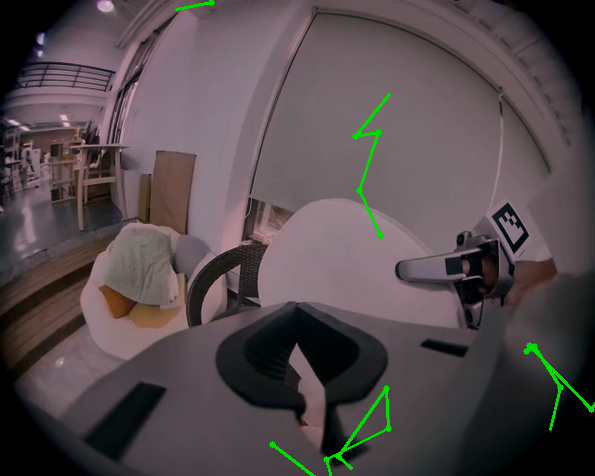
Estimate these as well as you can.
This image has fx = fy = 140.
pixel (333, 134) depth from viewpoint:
72.9 centimeters
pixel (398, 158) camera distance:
67.3 centimeters
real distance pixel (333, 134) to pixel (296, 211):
54.2 centimeters
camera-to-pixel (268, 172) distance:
88.7 centimeters
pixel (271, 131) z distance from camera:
80.5 centimeters
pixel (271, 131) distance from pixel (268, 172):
28.6 centimeters
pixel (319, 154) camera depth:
78.3 centimeters
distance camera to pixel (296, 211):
91.5 centimeters
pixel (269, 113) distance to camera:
76.6 centimeters
